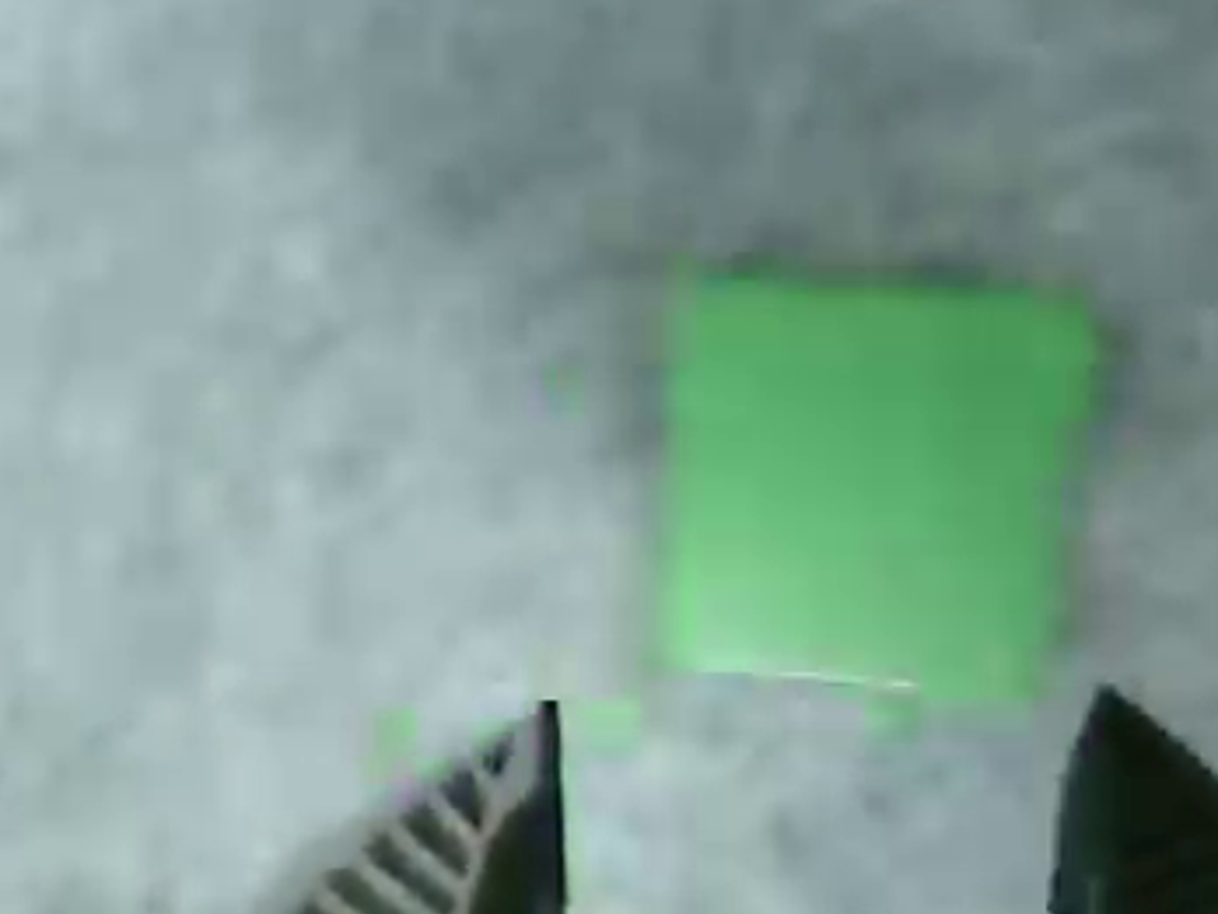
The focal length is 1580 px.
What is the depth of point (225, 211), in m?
0.143
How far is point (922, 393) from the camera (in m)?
0.137
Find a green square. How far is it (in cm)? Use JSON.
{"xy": [876, 481], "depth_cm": 13.9}
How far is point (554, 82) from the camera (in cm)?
13.8
